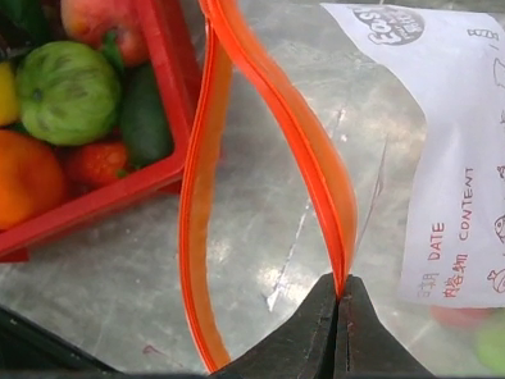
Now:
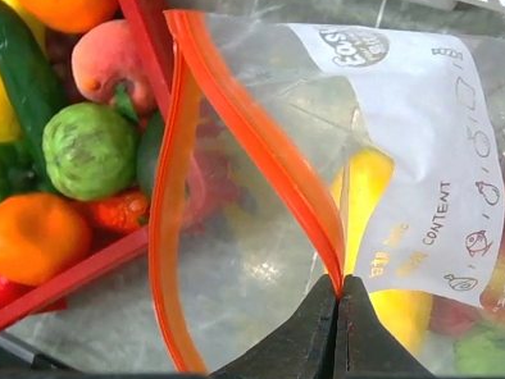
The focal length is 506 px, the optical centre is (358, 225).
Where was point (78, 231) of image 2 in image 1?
[52, 177]
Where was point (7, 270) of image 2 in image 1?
out of view
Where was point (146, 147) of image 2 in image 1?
[137, 94]
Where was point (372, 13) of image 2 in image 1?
out of view
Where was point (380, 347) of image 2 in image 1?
on the gripper
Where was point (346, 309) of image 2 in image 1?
on the gripper
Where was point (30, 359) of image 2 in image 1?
out of view
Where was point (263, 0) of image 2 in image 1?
out of view
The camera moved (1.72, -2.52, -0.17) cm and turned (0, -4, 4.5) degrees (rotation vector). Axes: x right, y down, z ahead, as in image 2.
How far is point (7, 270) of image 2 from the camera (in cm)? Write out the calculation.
Match in image 1: out of view, so can't triangulate
Depth ≈ 38.7 cm
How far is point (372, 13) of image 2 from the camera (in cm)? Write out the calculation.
Match in image 1: out of view, so can't triangulate
Depth ≈ 37.6 cm
